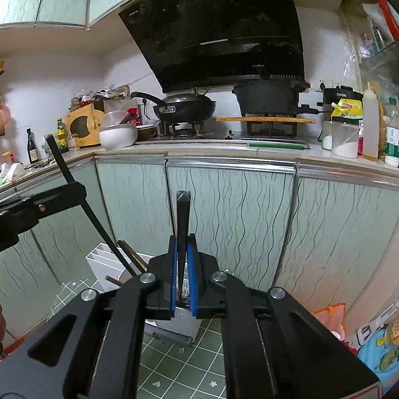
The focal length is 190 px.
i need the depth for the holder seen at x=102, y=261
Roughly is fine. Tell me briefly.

33cm, roughly.

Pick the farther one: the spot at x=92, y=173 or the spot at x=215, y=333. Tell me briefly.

The spot at x=92, y=173.

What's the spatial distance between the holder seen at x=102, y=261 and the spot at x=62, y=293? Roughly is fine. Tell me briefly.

About 29cm, straight-line.

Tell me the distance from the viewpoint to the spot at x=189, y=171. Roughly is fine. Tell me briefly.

Depth: 64cm.

